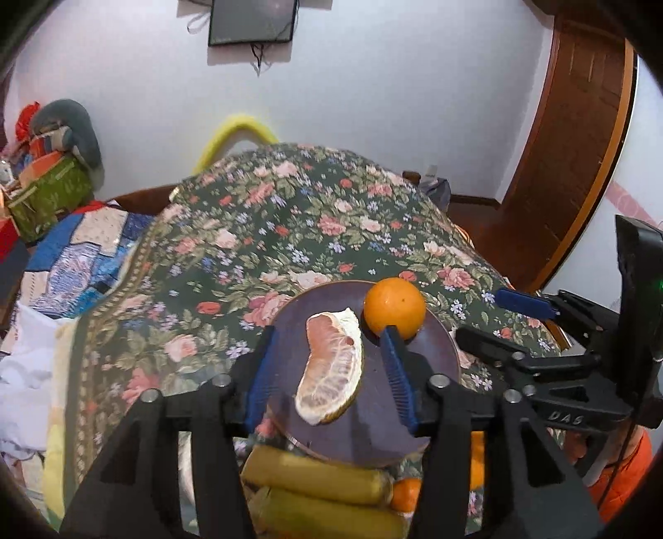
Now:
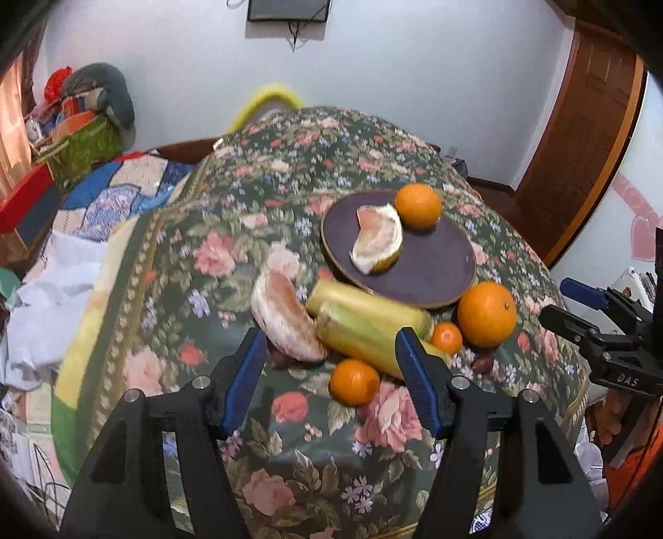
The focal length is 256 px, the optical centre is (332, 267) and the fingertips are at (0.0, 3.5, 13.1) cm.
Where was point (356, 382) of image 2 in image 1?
out of view
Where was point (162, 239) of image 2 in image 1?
[97, 359]
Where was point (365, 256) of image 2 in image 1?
[311, 404]
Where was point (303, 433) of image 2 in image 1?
out of view
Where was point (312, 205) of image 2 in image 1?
[253, 310]
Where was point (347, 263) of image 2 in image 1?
[290, 410]
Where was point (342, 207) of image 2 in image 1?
[289, 313]
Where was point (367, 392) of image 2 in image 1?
out of view
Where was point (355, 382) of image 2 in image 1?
out of view
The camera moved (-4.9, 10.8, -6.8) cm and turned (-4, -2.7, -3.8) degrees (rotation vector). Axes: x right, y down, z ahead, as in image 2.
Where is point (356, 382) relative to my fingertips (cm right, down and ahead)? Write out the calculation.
In image 1: out of view, so can't triangulate
Depth by eye: about 16.3 cm
Right of the camera: about 1.7 cm
Down from the camera: about 8.0 cm
From the fingertips = (right, down, depth) - fingertips = (1.7, 8.0, 16.3) - (0.0, 3.5, 13.1) = (1.7, 4.5, 3.2) cm
Between the fingers? no
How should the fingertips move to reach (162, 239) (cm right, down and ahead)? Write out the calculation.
In image 1: (97, 359)
Lens distortion: too large to triangulate
Depth by eye: about 26.1 cm
Right of the camera: about -20.8 cm
Down from the camera: about -3.5 cm
From the fingertips = (right, down, depth) - fingertips = (-20.8, -3.5, 26.1) - (0.0, 3.5, 13.1) = (-20.8, -7.0, 13.0) cm
Between the fingers? no
